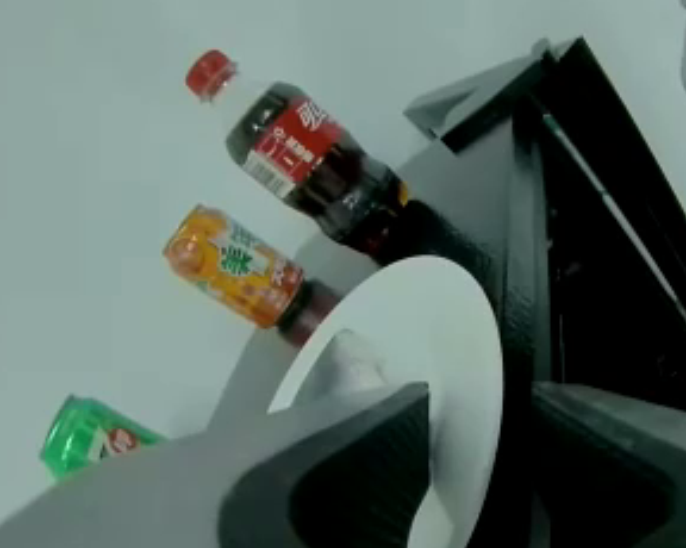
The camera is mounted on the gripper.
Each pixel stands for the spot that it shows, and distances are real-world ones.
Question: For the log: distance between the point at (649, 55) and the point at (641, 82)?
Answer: Close to 0.051 m.

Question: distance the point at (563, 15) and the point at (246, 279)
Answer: Somewhere around 0.591 m.

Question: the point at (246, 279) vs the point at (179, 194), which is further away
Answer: I think the point at (179, 194).

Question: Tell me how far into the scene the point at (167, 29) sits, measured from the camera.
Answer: Somewhere near 0.546 m.

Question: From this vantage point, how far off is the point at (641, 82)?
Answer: Its depth is about 0.429 m.

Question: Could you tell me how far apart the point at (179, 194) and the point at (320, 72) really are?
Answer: It's about 0.291 m.

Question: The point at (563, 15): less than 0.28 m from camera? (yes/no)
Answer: no

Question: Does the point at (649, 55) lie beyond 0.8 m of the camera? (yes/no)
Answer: no

